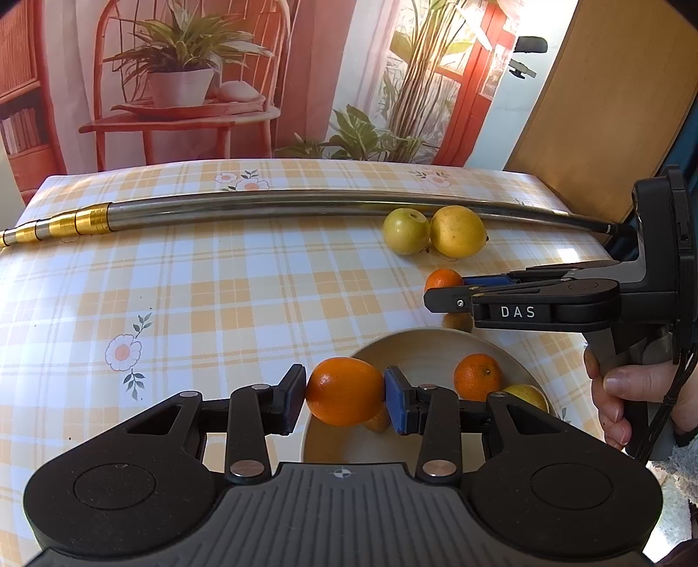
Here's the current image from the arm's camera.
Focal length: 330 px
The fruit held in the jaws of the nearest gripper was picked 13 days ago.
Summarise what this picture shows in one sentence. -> A black gripper holds an orange fruit over a beige bowl on a checked tablecloth, while a hand at the right holds another black gripper near more fruit and a long metal pole.
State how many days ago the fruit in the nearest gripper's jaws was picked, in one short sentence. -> It was picked 13 days ago.
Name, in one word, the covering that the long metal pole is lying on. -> Tablecloth.
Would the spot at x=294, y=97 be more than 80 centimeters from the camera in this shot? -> no
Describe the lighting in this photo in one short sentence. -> The scene is brightly lit.
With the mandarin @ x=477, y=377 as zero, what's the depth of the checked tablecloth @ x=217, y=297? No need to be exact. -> 4 centimeters
